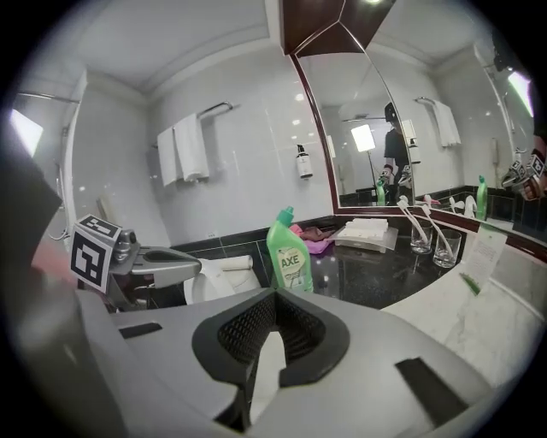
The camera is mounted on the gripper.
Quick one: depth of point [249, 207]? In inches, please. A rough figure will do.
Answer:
28 in
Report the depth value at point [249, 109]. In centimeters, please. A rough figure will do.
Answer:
60 cm
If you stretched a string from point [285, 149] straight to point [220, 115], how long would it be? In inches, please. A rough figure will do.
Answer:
18 in
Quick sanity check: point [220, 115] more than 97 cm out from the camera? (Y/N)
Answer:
N
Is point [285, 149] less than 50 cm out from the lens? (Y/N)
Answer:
N
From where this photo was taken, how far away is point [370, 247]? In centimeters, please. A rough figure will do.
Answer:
41 cm
